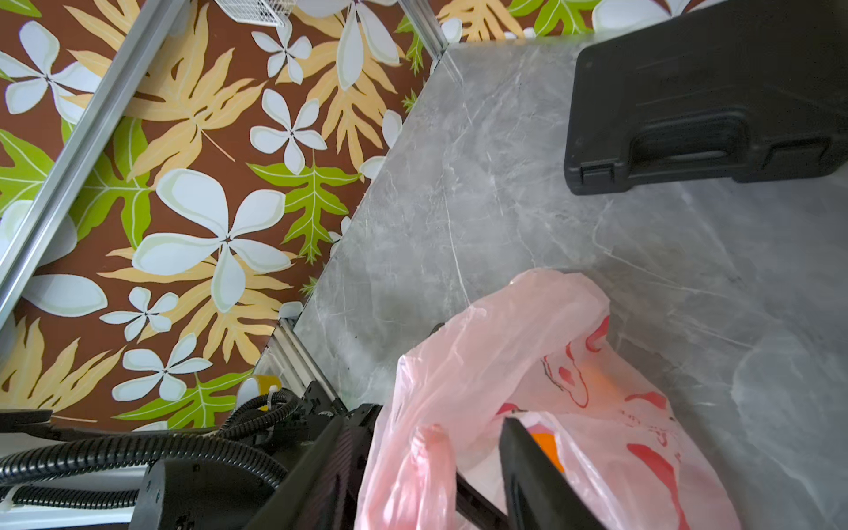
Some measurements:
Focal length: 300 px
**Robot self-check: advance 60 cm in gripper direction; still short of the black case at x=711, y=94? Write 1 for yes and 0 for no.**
0

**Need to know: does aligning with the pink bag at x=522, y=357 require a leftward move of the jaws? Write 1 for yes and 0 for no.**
0

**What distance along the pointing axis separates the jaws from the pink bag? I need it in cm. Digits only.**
7.4

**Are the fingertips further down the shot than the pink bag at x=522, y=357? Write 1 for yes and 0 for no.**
1

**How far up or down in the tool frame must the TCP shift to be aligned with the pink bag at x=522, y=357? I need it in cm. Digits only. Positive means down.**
3.8

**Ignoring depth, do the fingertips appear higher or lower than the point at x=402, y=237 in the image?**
lower

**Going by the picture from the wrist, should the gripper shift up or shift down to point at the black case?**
up

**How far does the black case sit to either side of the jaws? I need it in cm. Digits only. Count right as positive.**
29.5

